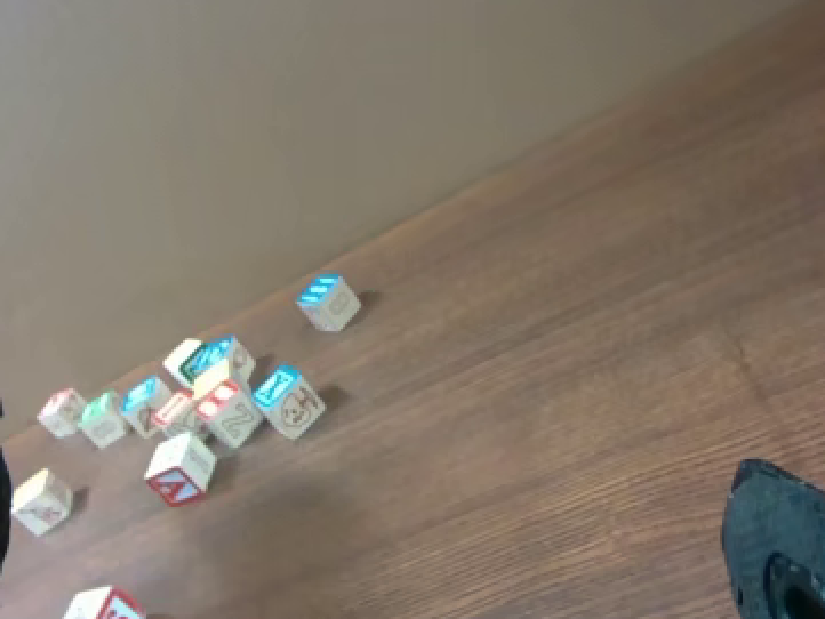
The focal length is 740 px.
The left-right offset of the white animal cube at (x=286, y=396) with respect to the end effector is 2.0 in left.
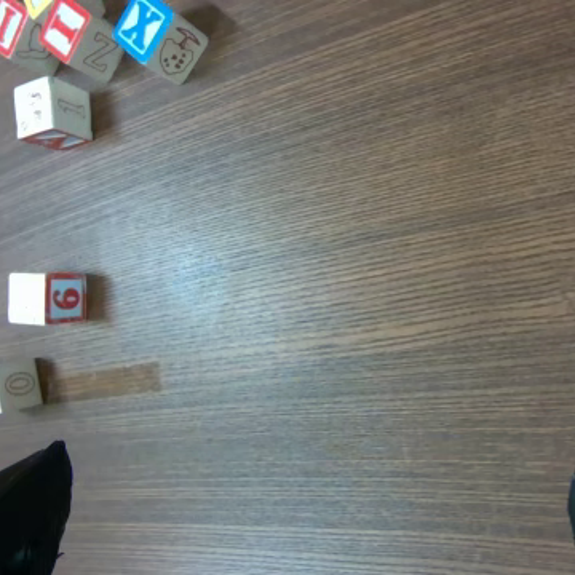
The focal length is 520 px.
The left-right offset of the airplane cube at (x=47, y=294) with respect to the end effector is 6.1 in left.
